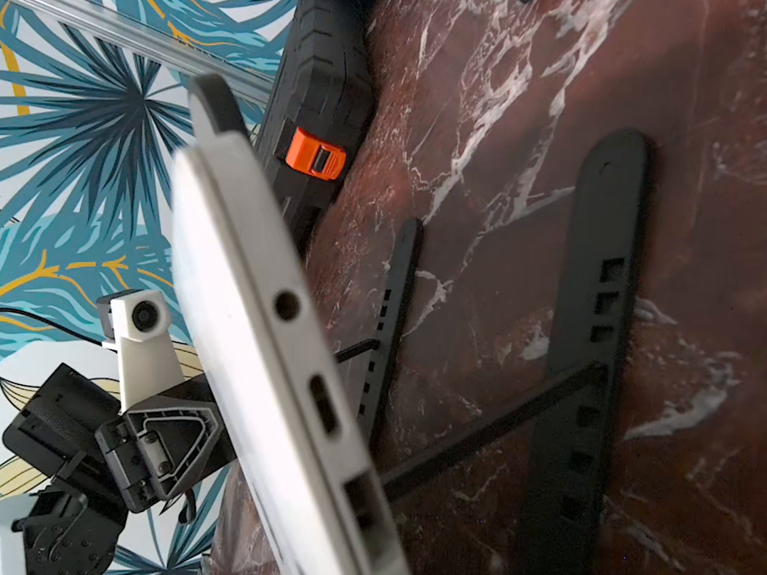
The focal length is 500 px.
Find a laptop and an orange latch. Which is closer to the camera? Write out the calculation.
Laptop: pixel (243, 295), depth: about 7.0 cm
Orange latch: pixel (312, 157), depth: about 49.1 cm
Compare the depths: 7.0 < 49.1
Answer: laptop
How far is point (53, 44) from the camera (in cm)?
76.1
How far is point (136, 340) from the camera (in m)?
0.367
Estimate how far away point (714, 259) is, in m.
0.140
